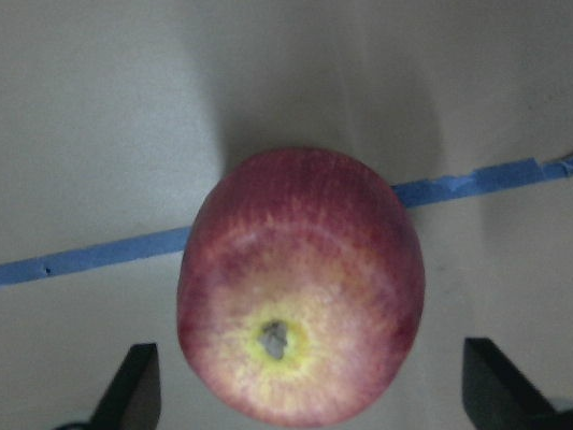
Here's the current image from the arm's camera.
TCP line-up move for the apple at pixel (x=301, y=284): 0.4cm to the left; 3.4cm up
